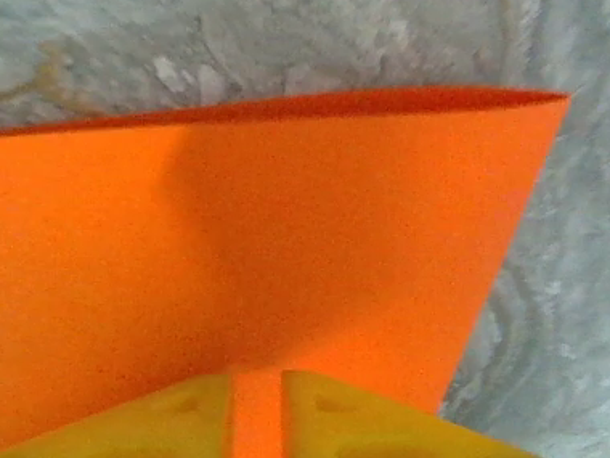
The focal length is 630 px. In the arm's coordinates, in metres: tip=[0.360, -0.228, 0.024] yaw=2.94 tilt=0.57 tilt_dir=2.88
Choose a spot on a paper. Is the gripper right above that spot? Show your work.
Paper: at (206, 249)
Spot straight below the gripper: (235, 384)
Error right in the image ≈ -0.004 m
Error up in the image ≈ 0.027 m
Image right, in the arm's axes = (cos(yaw), sin(yaw)) = (cos(2.94), sin(2.94)) = (-0.980, 0.200)
Image up, in the arm's axes = (-sin(yaw), cos(yaw)) = (-0.200, -0.980)
Move = error right * image right + error up * image up = -0.004 * (-0.980, 0.200) + 0.027 * (-0.200, -0.980) = (-0.001, -0.027) m
Target = tip + move = (0.360, -0.228) + (-0.001, -0.027) = (0.359, -0.255) m
Distance to move = sqrt((-0.001)^2 + (-0.027)^2) = 0.027 m
Lined up (within 0.02 m)? 0.027 >= 0.02, so no
